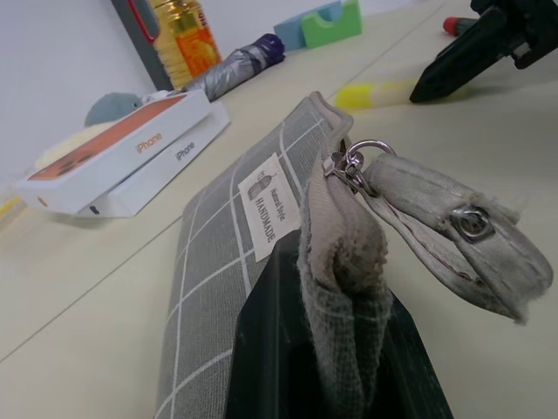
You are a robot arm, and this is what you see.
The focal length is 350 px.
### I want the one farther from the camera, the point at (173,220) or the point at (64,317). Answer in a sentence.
The farther one is the point at (173,220).

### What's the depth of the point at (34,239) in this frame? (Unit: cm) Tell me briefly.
Maybe 33.5 cm.

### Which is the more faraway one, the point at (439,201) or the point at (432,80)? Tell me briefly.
The point at (432,80).

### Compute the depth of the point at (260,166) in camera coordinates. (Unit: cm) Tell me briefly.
17.0 cm or so.

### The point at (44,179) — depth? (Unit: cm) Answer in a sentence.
The camera is 28.7 cm from the point at (44,179).

